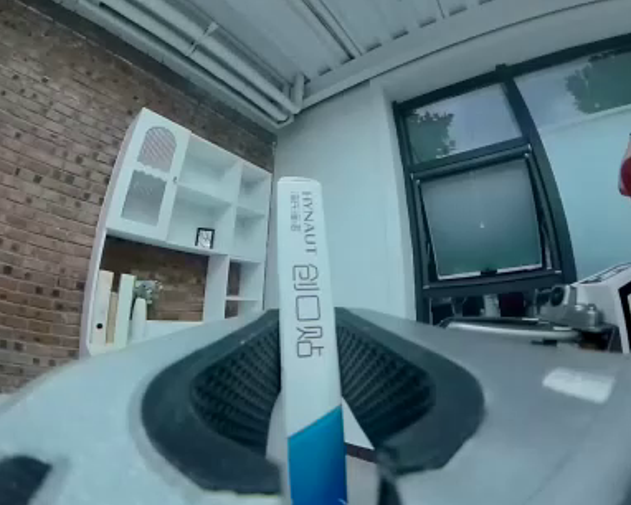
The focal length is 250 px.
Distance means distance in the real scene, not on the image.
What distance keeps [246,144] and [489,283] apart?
2093 millimetres

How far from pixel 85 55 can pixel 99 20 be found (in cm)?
28.8

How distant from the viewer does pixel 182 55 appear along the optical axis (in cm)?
120.8

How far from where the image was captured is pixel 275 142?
7.330 ft

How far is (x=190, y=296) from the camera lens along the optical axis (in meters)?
1.531

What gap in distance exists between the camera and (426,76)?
59.55 inches

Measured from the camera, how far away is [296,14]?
1.231 m

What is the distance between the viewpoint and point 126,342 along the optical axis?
939 millimetres

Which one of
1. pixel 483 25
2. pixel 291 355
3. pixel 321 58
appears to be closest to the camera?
pixel 291 355

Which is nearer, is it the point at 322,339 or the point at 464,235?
the point at 322,339

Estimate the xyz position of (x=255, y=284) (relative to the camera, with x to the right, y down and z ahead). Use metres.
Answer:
(-0.398, 0.223, 1.662)

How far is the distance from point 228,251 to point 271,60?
162.2cm

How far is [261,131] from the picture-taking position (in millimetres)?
2098

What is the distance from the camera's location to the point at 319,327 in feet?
0.340

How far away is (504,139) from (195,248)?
212.2 centimetres

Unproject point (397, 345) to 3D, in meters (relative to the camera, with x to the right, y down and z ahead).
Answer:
(0.027, 0.032, 0.083)

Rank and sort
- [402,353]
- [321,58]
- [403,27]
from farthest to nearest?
[321,58], [403,27], [402,353]

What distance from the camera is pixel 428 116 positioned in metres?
1.709

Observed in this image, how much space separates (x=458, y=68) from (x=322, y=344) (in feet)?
7.102

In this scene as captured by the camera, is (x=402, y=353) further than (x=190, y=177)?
No

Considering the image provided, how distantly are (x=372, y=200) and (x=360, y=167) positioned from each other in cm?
27.5

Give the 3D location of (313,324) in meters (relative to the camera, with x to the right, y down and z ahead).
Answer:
(-0.001, 0.030, 0.104)

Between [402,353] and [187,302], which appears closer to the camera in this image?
[402,353]
